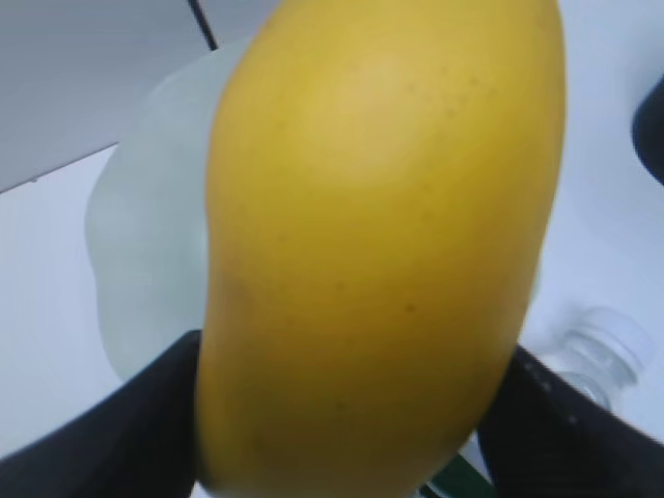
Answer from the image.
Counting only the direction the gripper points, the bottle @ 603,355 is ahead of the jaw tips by 8 cm.
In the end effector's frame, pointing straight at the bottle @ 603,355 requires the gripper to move down.
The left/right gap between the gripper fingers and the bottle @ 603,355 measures 11 cm to the right.
